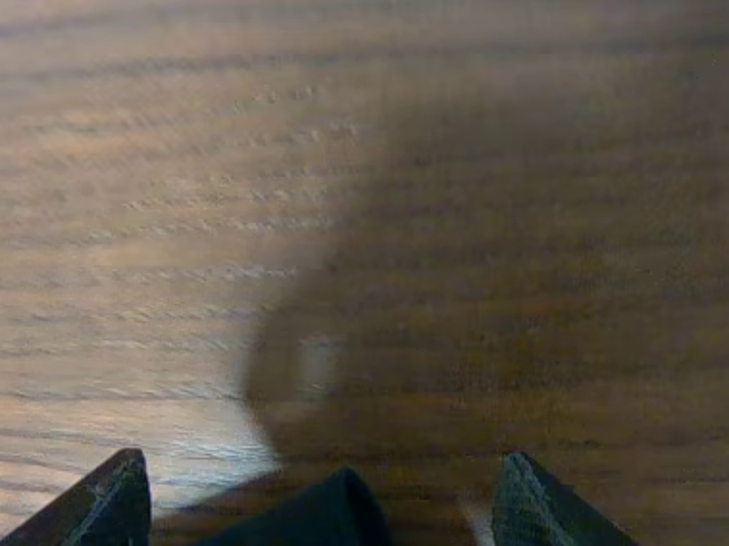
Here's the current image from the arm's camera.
The spot at pixel (95, 521) is at a depth of 7 cm.
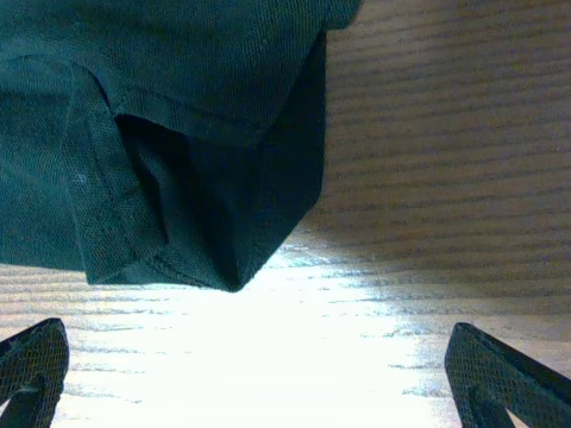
The spot at pixel (395, 312) is at a depth of 13 cm.
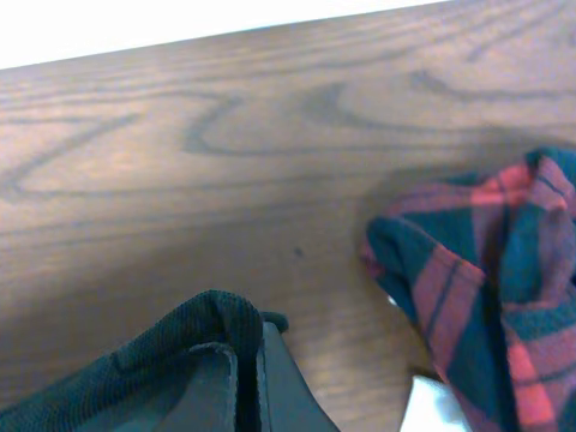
The spot at pixel (233, 64) is at a depth of 29 cm.
